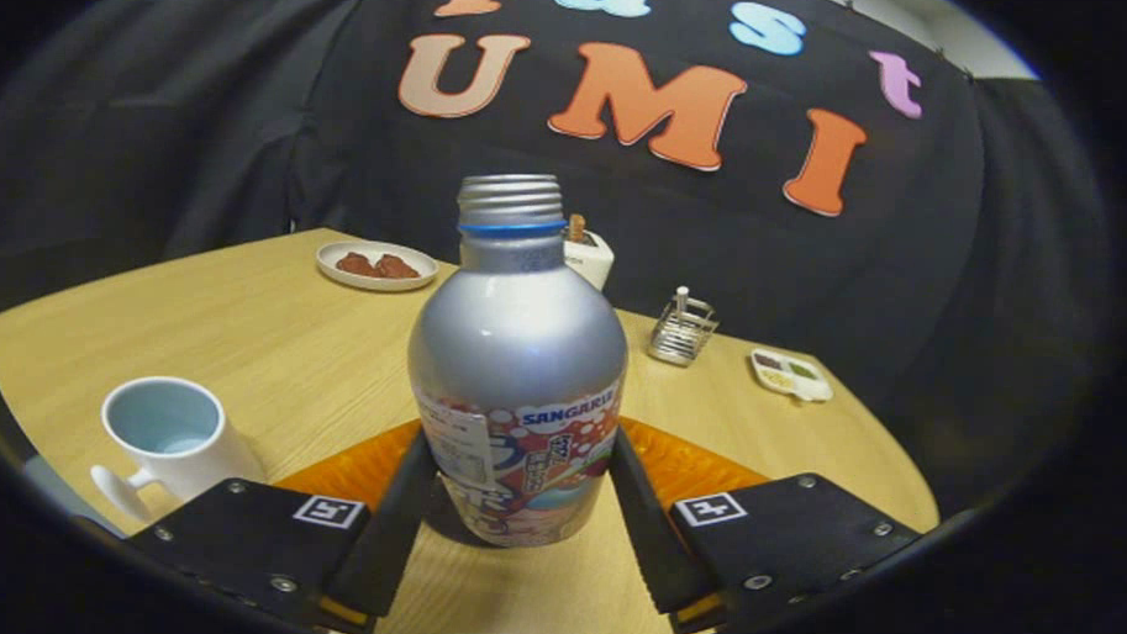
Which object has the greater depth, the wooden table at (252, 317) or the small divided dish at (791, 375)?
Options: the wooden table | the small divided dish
the small divided dish
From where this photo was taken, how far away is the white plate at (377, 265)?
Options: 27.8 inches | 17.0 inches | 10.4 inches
27.8 inches
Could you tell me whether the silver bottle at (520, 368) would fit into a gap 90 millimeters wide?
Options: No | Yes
Yes
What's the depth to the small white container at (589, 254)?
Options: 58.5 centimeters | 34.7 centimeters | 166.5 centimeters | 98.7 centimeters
58.5 centimeters
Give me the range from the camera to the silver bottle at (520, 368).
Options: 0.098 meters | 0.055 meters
0.098 meters
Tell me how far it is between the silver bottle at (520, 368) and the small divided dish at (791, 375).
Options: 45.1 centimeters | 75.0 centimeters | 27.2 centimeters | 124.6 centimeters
75.0 centimeters
